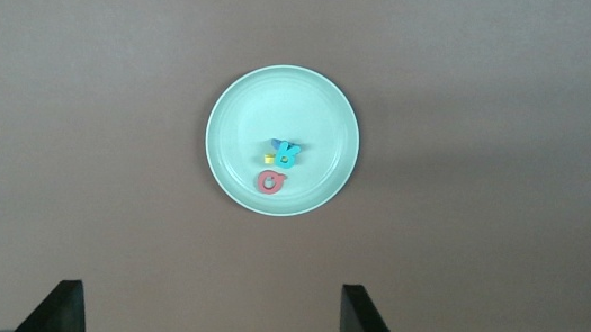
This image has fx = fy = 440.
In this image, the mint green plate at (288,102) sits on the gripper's right.
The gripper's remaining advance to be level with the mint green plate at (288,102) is 43cm.
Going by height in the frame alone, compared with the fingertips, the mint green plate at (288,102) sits higher.
